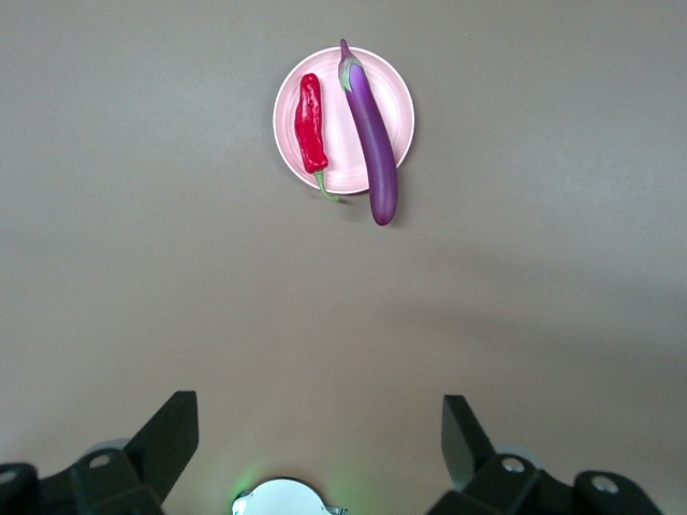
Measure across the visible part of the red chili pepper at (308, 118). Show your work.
Actual span ≈ 15.3 cm
Opposite edges: (302, 77), (320, 188)
Apparent span = √((320 − 302)² + (188 − 77)²) = 112 px
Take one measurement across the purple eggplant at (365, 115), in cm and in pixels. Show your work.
Actual span ≈ 22.9 cm
Opposite edges: (350, 51), (391, 218)
Apparent span = √((391 − 350)² + (218 − 51)²) = 172 px
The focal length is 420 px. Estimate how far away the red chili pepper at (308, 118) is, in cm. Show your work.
Depth = focal length × actual span ÷ apparent span = 420 × 15.3 ÷ 112 = 57.4 cm
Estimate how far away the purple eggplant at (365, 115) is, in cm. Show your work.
Depth = focal length × actual span ÷ apparent span = 420 × 22.9 ÷ 172 = 55.9 cm
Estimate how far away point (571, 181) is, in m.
0.60
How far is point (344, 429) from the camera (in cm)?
70.4
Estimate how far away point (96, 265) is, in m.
0.67
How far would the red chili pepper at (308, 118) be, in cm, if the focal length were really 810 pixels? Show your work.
Depth = focal length × actual span ÷ apparent span = 810 × 15.3 ÷ 112 = 110.7 cm
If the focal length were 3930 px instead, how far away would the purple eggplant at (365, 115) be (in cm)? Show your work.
Depth = focal length × actual span ÷ apparent span = 3930 × 22.9 ÷ 172 = 523.2 cm
